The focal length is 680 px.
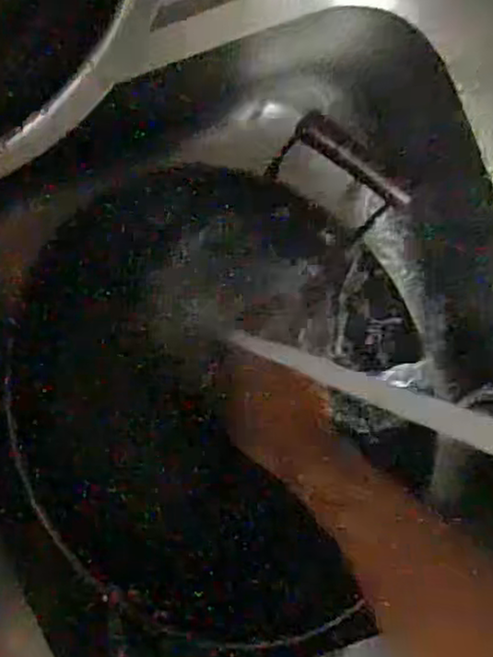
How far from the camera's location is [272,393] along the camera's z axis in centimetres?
52.5

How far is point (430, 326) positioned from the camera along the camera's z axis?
60.9cm

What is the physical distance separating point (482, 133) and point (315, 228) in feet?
0.468

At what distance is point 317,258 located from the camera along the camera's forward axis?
0.565 metres

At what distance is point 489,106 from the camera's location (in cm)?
47.6

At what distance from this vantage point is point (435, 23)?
0.469 meters

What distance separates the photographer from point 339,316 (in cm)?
55.7

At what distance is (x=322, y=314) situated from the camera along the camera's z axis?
1.805 feet

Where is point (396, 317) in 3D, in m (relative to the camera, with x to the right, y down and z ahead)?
(0.120, -0.010, 0.583)

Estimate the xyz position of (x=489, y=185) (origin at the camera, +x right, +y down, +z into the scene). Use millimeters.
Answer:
(165, -100, 499)

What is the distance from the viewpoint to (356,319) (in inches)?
22.27

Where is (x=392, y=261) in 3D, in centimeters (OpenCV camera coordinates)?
(12.7, -6.1, 63.2)

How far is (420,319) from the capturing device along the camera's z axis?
2.034 ft
